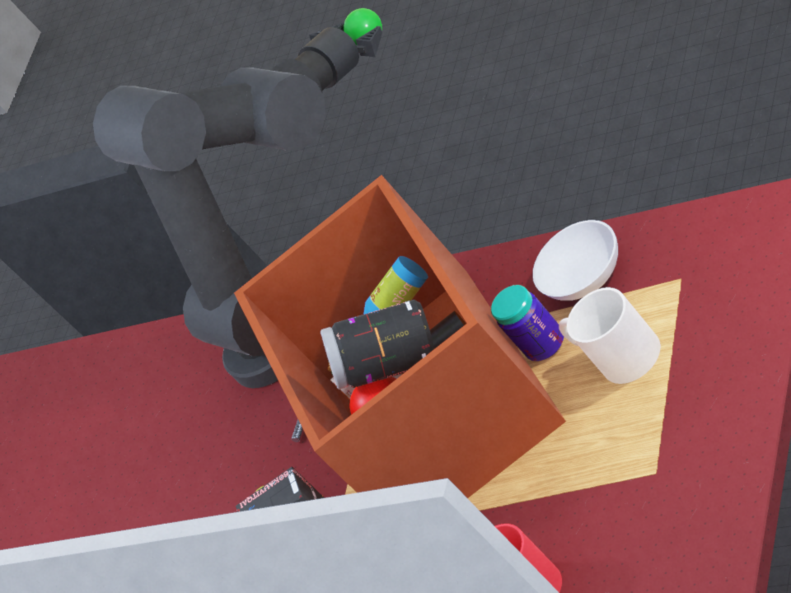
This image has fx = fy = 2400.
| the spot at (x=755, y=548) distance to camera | 2.79 metres |
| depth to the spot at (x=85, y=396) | 3.73 metres |
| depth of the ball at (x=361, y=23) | 3.52 metres |
